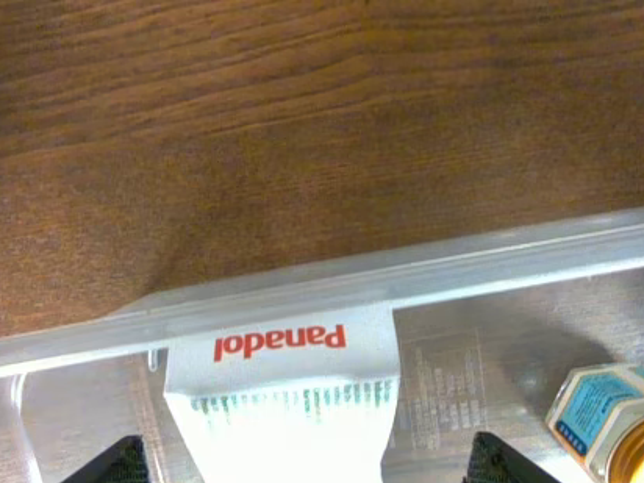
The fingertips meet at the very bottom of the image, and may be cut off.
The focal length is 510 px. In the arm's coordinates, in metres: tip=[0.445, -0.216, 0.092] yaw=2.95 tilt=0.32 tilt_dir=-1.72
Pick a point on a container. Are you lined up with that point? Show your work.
Container: at (14, 397)
Where the gripper would land: (309, 419)
Offset right in the image ≈ -0.119 m
Offset up in the image ≈ -0.028 m, after correcting for the viewing angle (in raw pixels, the point is above the landing spot)
Image right, in the arm's axes = (cos(yaw), sin(yaw)) = (cos(2.95), sin(2.95)) = (-0.982, 0.190)
Image up, in the arm's axes = (-sin(yaw), cos(yaw)) = (-0.190, -0.982)
Move = offset right × image right + offset up × image up = -0.119 × (-0.982, 0.190) + (-0.028) × (-0.190, -0.982) = (0.122, 0.005) m
New position = tip + move = (0.445, -0.216) + (0.122, 0.005) = (0.567, -0.211) m
Length of the move = √(0.122² + 0.005²) = 0.122 m
Lined up (within 0.02 m)? 0.122 ≥ 0.02, so no
